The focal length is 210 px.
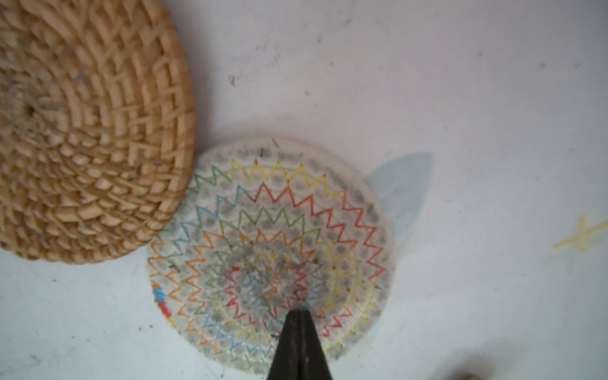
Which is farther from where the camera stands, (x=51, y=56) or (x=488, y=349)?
(x=488, y=349)

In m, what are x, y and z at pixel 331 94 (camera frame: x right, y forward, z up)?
(0.011, 0.073, 0.035)

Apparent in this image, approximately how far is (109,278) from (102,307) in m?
0.017

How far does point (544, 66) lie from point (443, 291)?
87 millimetres

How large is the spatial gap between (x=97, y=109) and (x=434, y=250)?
13.7cm

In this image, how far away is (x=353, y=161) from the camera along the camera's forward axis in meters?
0.081

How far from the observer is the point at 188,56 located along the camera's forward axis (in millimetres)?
69

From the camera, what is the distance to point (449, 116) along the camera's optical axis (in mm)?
76

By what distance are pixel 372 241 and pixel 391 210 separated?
1.4cm

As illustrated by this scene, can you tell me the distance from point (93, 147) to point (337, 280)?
0.331 ft

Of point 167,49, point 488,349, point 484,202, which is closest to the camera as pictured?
point 167,49

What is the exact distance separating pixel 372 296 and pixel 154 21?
11.9 centimetres

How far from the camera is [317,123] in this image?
3.00 inches

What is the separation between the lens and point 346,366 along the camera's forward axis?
11.4cm

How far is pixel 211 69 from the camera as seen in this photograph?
70 millimetres

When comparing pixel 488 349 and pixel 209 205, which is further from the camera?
pixel 488 349

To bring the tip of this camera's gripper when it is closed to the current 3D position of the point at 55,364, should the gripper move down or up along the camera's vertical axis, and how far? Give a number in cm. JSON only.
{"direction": "down", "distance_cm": 3.0}

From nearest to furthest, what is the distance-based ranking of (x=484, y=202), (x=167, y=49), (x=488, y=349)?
(x=167, y=49) < (x=484, y=202) < (x=488, y=349)

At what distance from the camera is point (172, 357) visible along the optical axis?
0.365 ft

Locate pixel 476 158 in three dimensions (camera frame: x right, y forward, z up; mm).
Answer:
(68, 81, 15)

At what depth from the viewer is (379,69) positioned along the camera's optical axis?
0.234 ft

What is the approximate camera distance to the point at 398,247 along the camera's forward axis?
92mm

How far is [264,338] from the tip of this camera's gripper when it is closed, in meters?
0.018

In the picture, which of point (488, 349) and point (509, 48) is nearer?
point (509, 48)

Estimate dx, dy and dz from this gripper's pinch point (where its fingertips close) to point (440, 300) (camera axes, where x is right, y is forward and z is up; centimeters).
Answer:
(6.8, 0.6, 0.7)

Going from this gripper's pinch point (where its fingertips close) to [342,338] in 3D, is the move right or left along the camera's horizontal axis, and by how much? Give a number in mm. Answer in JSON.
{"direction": "right", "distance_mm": 22}

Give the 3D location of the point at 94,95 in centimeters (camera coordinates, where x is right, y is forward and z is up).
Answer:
(-6.6, 6.9, 3.2)
